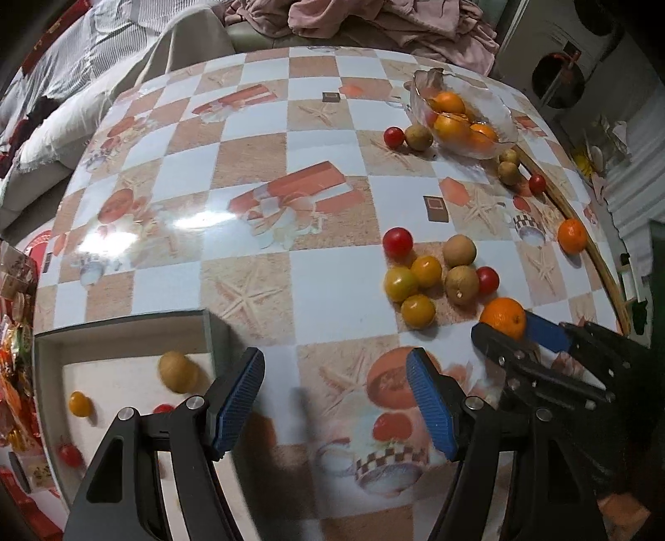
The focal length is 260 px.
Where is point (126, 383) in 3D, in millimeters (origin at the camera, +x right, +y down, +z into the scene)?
(-155, 74, 133)

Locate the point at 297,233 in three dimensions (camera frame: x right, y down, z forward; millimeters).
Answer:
(-27, -36, 180)

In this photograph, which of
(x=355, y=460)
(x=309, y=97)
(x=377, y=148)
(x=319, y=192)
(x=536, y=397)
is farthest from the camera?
(x=309, y=97)

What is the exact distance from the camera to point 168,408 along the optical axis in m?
0.120

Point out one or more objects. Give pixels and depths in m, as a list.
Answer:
- kiwi [178,371]: 0.124 m
- open box [209,328]: 0.121 m

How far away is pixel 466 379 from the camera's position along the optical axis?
15.6 cm

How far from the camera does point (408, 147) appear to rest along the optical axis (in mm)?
216

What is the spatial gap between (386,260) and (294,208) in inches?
3.07

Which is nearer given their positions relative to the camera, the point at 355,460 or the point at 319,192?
the point at 355,460

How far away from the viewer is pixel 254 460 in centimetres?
13.1

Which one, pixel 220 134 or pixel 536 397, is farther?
pixel 220 134

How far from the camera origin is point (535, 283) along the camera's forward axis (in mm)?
183

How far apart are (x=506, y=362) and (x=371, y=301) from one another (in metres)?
0.095

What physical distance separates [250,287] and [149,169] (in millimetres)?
184

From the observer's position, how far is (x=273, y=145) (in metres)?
0.205

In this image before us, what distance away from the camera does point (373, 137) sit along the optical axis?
217 millimetres

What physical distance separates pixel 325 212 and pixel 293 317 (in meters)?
0.081

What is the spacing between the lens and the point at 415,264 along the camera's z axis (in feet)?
0.539
